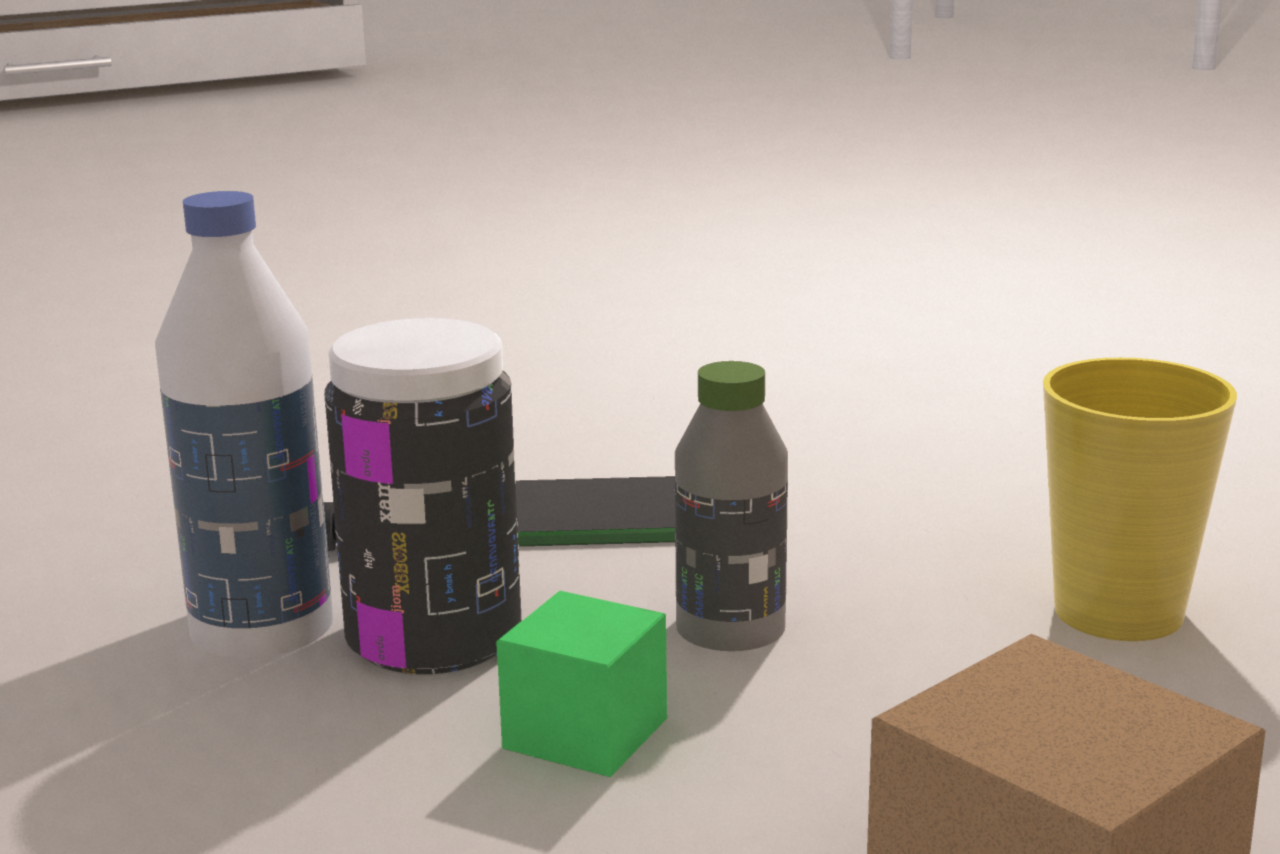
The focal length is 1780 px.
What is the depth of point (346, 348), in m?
0.766
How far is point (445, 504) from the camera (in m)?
0.758
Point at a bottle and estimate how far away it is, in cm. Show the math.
Pixel: (731, 514)
Edge pixels: (731, 361), (731, 650)
Apparent size = 650 - 361 = 289 px
Actual size ≈ 13.2 cm
Depth = focal length × actual size / apparent size = 1780 × 13.2 / 289 = 81.3 cm
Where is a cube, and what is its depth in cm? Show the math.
Pixel: (583, 682)
Edge pixels: (563, 764), (599, 599)
Apparent size = √((599 - 563)² + (764 - 599)²) = 169 px
Actual size ≈ 6.9 cm
Depth = focal length × actual size / apparent size = 1780 × 6.9 / 169 = 72.7 cm
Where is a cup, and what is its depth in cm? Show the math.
Pixel: (1130, 489)
Edge pixels: (1140, 358), (1140, 640)
Apparent size = 640 - 358 = 282 px
Actual size ≈ 13.2 cm
Depth = focal length × actual size / apparent size = 1780 × 13.2 / 282 = 83.3 cm
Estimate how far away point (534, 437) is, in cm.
106.2
